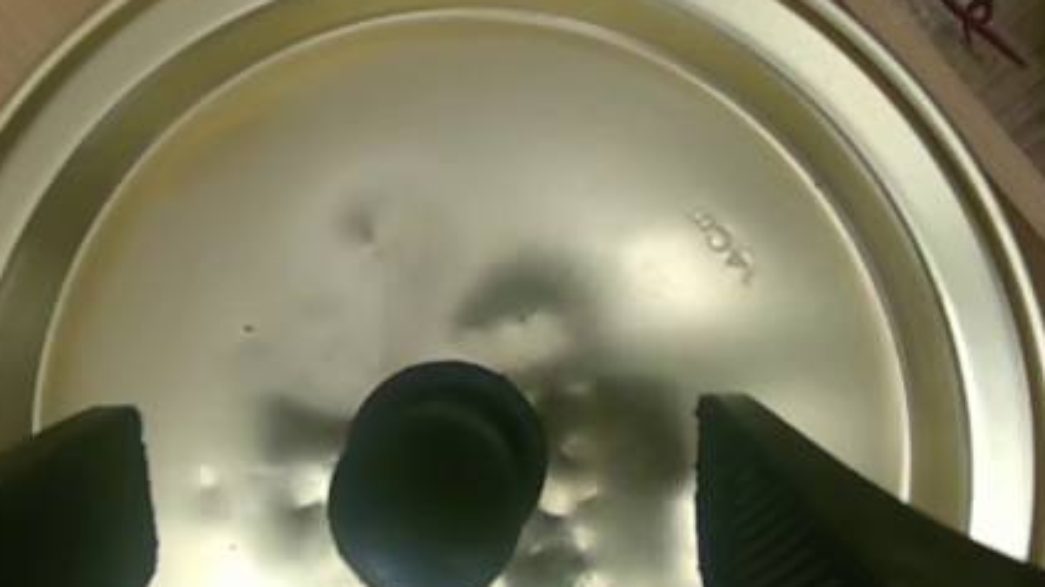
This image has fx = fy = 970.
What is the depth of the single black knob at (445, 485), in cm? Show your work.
Physical size ~ 2.4 cm
Endpoints: (344, 448), (530, 516)
Size in the image = sqrt((530 - 344)**2 + (516 - 448)**2) = 198 px
Depth = focal length * physical size / size in the image = 970 * 2.4 / 198 = 11.8 cm
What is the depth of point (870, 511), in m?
0.082
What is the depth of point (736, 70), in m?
0.144
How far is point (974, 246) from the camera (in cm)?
13.9
